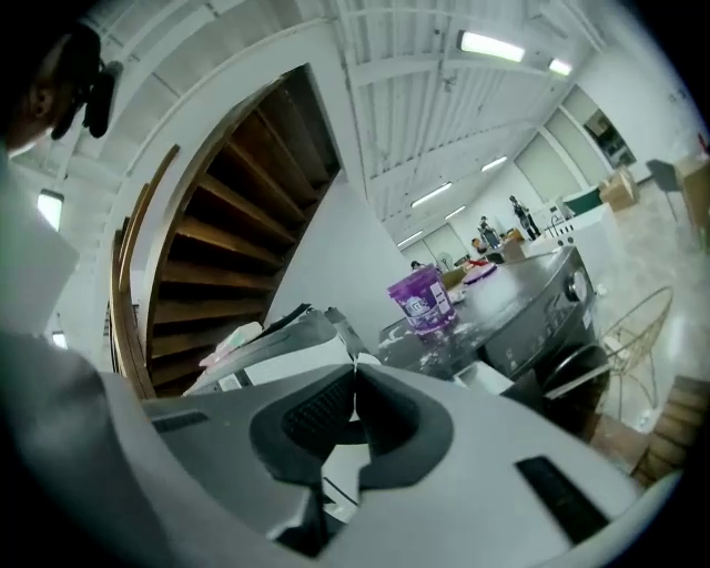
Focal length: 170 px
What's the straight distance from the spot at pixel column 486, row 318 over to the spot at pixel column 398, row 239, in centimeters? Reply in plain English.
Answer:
Straight-line distance, the spot at pixel column 486, row 318 to the spot at pixel column 398, row 239: 469.0 centimeters.
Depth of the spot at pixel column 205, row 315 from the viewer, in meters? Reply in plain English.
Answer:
The spot at pixel column 205, row 315 lies at roughly 1.004 meters from the camera.
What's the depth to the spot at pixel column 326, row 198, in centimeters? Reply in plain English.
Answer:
In this image, the depth of the spot at pixel column 326, row 198 is roughly 181.7 centimeters.
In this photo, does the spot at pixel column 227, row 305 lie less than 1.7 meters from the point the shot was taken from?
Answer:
yes
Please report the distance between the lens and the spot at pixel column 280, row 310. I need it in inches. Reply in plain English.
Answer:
From where the picture was taken, the spot at pixel column 280, row 310 is about 68.6 inches away.
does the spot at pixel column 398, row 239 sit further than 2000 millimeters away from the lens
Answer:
yes
